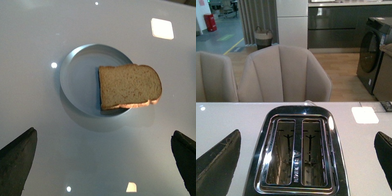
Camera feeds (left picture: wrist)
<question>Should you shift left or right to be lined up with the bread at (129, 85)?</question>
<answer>right</answer>
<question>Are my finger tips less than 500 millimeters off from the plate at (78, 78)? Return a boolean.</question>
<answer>true</answer>
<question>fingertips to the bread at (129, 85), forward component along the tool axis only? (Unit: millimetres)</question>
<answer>approximately 267 millimeters</answer>
